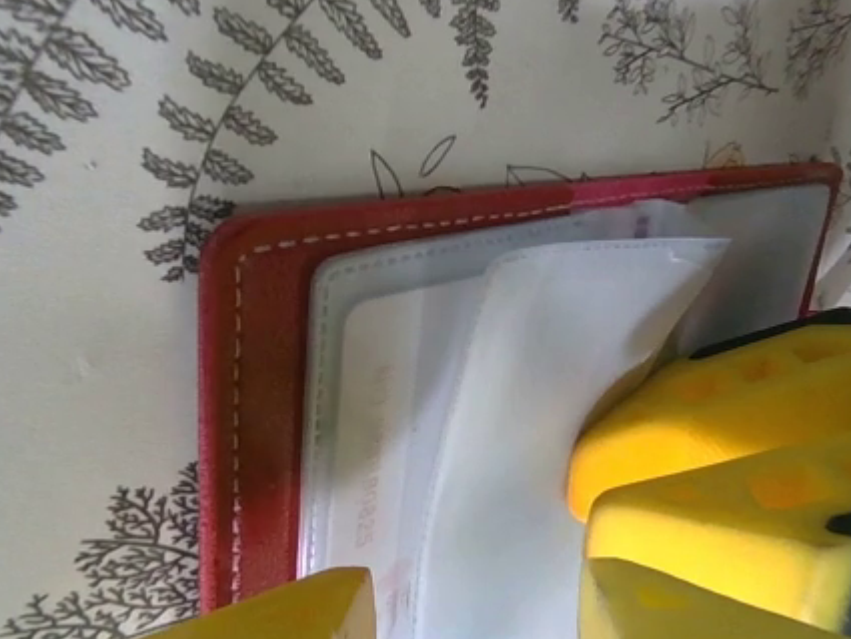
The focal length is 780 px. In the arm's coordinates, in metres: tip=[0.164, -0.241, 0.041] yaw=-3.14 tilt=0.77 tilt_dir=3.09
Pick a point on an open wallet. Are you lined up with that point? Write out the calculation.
Open wallet: at (247, 415)
Where the gripper would land, going straight down: (353, 503)
Offset right in the image: about -0.013 m
Offset up in the image: about 0.021 m
Image right, in the arm's axes = (cos(yaw), sin(yaw)) = (cos(-3.14), sin(-3.14)) = (-1.000, -0.002)
Image up, in the arm's axes = (-sin(yaw), cos(yaw)) = (0.002, -1.000)
Move = offset right * image right + offset up * image up = -0.013 * (-1.000, -0.002) + 0.021 * (0.002, -1.000) = (0.013, -0.021) m
Goal = tip + move = (0.164, -0.241) + (0.013, -0.021) = (0.177, -0.262) m
Length of the move = sqrt(0.013^2 + (-0.021)^2) = 0.025 m
Lined up (within 0.02 m)? 0.025 >= 0.02, so no
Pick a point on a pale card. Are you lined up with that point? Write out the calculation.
Pale card: at (517, 437)
Where the gripper would land, going straight down: (353, 503)
Offset right in the image: about 0.031 m
Offset up in the image: about -0.004 m
Image right, in the arm's axes = (cos(yaw), sin(yaw)) = (cos(-3.14), sin(-3.14)) = (-1.000, -0.002)
Image up, in the arm's axes = (-sin(yaw), cos(yaw)) = (0.002, -1.000)
Move = offset right * image right + offset up * image up = 0.031 * (-1.000, -0.002) + (-0.004) * (0.002, -1.000) = (-0.031, 0.004) m
Goal = tip + move = (0.164, -0.241) + (-0.031, 0.004) = (0.133, -0.237) m
Length of the move = sqrt((-0.031)^2 + 0.004^2) = 0.031 m
Lined up (within 0.02 m)? 0.031 >= 0.02, so no
